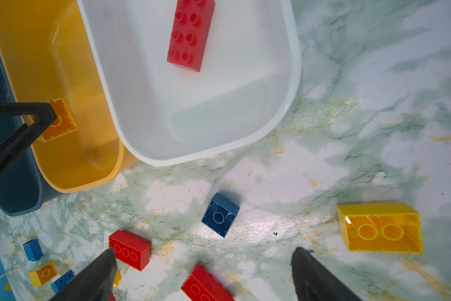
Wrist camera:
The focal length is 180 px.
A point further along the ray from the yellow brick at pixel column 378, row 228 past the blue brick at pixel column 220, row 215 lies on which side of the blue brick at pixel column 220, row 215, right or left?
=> Left
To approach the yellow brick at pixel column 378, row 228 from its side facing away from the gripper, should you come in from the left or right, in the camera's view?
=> Right
